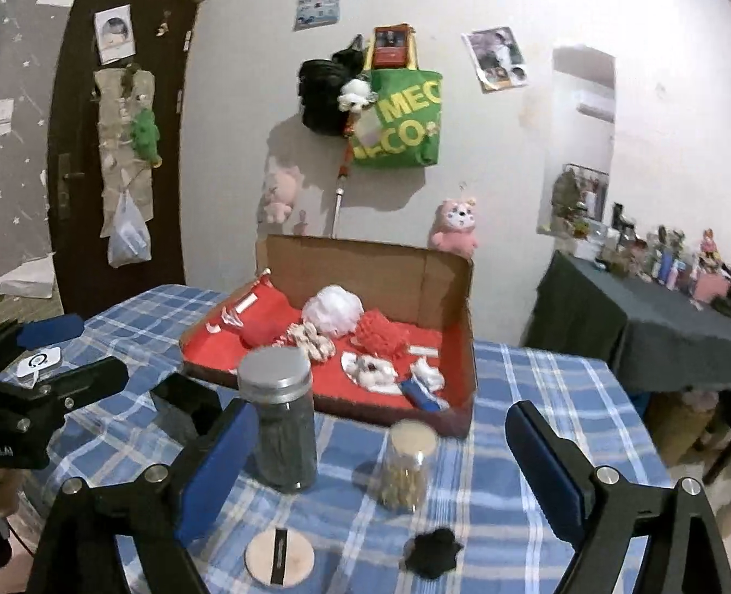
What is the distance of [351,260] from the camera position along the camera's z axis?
1.849 feet

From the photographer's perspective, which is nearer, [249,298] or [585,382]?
[585,382]

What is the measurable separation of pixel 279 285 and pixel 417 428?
1.407 ft

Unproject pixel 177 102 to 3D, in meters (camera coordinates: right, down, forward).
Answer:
(-0.992, -1.026, 1.341)

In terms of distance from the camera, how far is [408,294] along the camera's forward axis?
561mm

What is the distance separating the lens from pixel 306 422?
244mm

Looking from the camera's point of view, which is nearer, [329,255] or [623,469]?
[623,469]

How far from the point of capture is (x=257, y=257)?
0.563 m

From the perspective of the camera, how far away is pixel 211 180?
151.1 cm

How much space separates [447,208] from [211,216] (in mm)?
1168

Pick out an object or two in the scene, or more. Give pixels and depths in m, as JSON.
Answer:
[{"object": "dark side table", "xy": [666, 318], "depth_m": 0.629}, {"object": "beige powder puff", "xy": [280, 556], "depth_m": 0.190}, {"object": "beige lid", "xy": [413, 437], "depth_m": 0.240}, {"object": "grey lid", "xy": [274, 370], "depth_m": 0.231}]

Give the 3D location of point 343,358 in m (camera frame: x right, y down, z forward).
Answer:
(-0.031, 0.086, 0.469)

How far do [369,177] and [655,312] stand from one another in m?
1.149

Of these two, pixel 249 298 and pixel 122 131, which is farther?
pixel 122 131

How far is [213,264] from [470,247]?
4.256 feet

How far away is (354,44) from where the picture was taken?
1113 millimetres

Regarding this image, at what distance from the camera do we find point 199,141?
1.450 metres

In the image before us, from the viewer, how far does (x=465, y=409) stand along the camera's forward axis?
1.017ft
